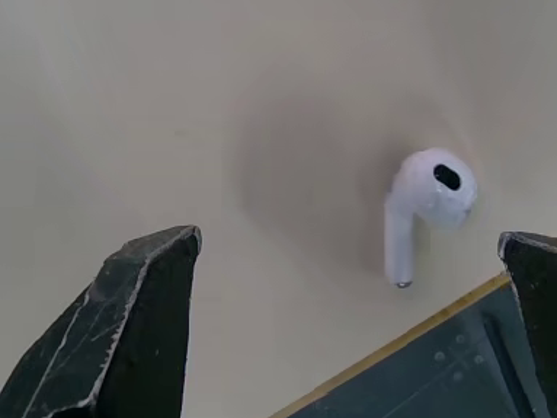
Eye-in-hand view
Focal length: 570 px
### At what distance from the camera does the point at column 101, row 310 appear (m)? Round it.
about 0.07 meters

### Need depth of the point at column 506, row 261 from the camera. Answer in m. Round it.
about 0.10 meters

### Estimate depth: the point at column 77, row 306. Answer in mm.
about 73 millimeters

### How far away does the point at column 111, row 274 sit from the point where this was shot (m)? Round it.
about 0.08 meters

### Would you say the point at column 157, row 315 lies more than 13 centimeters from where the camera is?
no

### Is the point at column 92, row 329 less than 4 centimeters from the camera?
no

